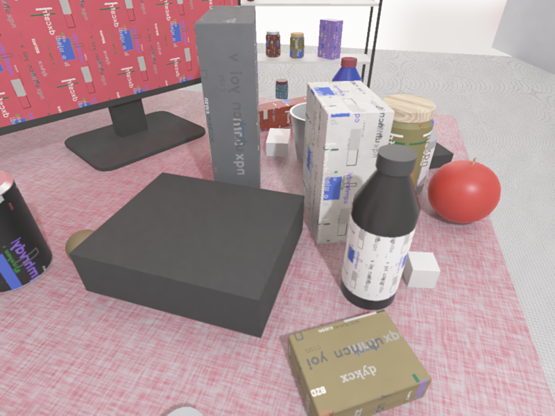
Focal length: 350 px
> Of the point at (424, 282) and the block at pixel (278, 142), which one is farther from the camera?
The block at pixel (278, 142) is further away.
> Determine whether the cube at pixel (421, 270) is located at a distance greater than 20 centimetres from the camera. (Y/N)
Y
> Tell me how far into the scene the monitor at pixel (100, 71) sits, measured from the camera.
The camera is 56.7 centimetres from the monitor at pixel (100, 71).
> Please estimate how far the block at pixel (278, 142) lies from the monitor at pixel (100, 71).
approx 31.3 centimetres
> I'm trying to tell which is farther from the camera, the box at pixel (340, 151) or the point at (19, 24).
Looks like the point at (19, 24).
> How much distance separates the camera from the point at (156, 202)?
39.9 centimetres.
